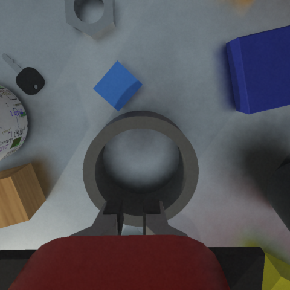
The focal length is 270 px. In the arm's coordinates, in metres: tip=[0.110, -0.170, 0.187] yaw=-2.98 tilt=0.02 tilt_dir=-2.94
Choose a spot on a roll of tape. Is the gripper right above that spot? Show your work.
Roll of tape: at (132, 201)
Going straight down, the gripper lands at: (137, 161)
Error right in the picture ~ -0.004 m
Error up in the picture ~ -0.034 m
Picture right, in the arm's axes = (cos(yaw), sin(yaw)) = (cos(-2.98), sin(-2.98)) = (-0.987, -0.161)
Picture up, in the arm's axes = (-sin(yaw), cos(yaw)) = (0.161, -0.987)
Move = error right * picture right + error up * picture up = -0.004 * (-0.987, -0.161) + (-0.034) * (0.161, -0.987) = (-0.002, 0.034) m
Target = tip + move = (0.110, -0.170) + (-0.002, 0.034) = (0.108, -0.136) m
Distance to move = sqrt((-0.002)**2 + 0.034**2) = 0.034 m
Lined up (within 0.02 m)? 0.034 >= 0.02, so no
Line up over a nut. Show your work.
Nut: at (93, 28)
Going straight down, the gripper lands at: (137, 161)
Error right in the picture ~ -0.033 m
Error up in the picture ~ 0.121 m
Picture right, in the arm's axes = (cos(yaw), sin(yaw)) = (cos(-2.98), sin(-2.98)) = (-0.987, -0.161)
Picture up, in the arm's axes = (-sin(yaw), cos(yaw)) = (0.161, -0.987)
Move = error right * picture right + error up * picture up = -0.033 * (-0.987, -0.161) + 0.121 * (0.161, -0.987) = (0.052, -0.114) m
Target = tip + move = (0.110, -0.170) + (0.052, -0.114) = (0.162, -0.284) m
Distance to move = sqrt(0.052**2 + (-0.114)**2) = 0.125 m
Lined up before moving (within 0.02 m)? 0.125 >= 0.02, so no
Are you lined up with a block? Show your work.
Block: at (118, 85)
Going straight down, the gripper lands at: (137, 161)
Error right in the picture ~ -0.014 m
Error up in the picture ~ 0.074 m
Picture right, in the arm's axes = (cos(yaw), sin(yaw)) = (cos(-2.98), sin(-2.98)) = (-0.987, -0.161)
Picture up, in the arm's axes = (-sin(yaw), cos(yaw)) = (0.161, -0.987)
Move = error right * picture right + error up * picture up = -0.014 * (-0.987, -0.161) + 0.074 * (0.161, -0.987) = (0.026, -0.071) m
Target = tip + move = (0.110, -0.170) + (0.026, -0.071) = (0.136, -0.241) m
Distance to move = sqrt(0.026**2 + (-0.071)**2) = 0.076 m
Lined up (within 0.02 m)? 0.076 >= 0.02, so no
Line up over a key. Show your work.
Key: at (26, 77)
Going straight down, the gripper lands at: (137, 161)
Error right in the picture ~ -0.099 m
Error up in the picture ~ 0.082 m
Picture right, in the arm's axes = (cos(yaw), sin(yaw)) = (cos(-2.98), sin(-2.98)) = (-0.987, -0.161)
Picture up, in the arm's axes = (-sin(yaw), cos(yaw)) = (0.161, -0.987)
Move = error right * picture right + error up * picture up = -0.099 * (-0.987, -0.161) + 0.082 * (0.161, -0.987) = (0.111, -0.065) m
Target = tip + move = (0.110, -0.170) + (0.111, -0.065) = (0.221, -0.235) m
Distance to move = sqrt(0.111**2 + (-0.065)**2) = 0.129 m
Lined up before moving (within 0.02 m)? 0.129 >= 0.02, so no
